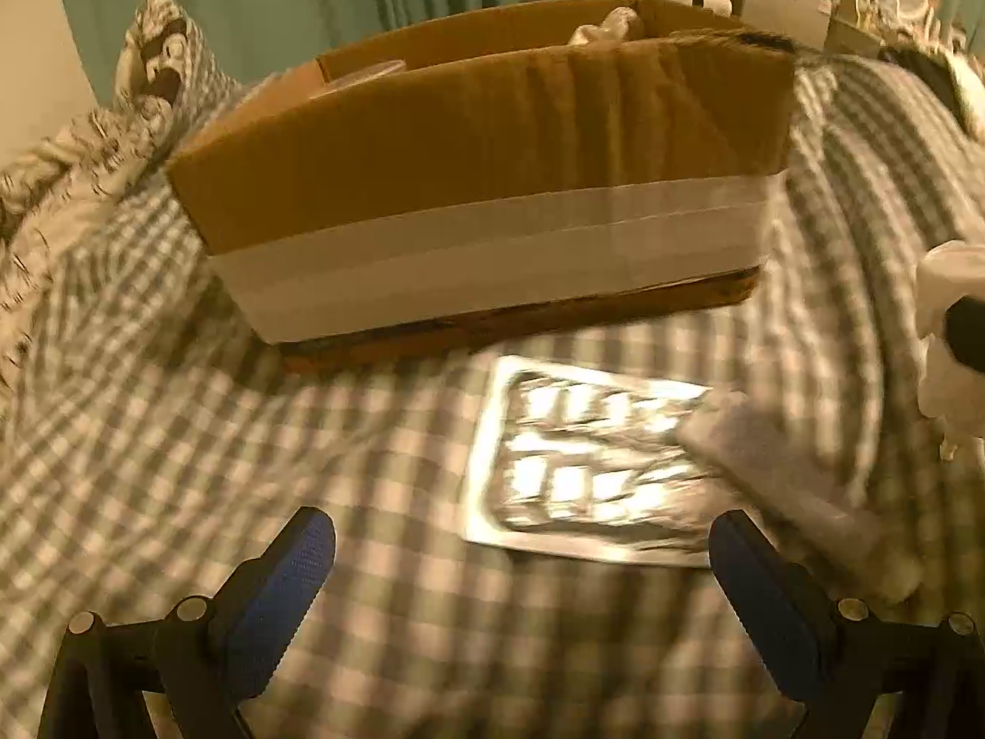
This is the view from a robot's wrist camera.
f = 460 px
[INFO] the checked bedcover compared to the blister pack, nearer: the checked bedcover
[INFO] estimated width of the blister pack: 86 mm
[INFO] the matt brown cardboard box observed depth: 124 mm
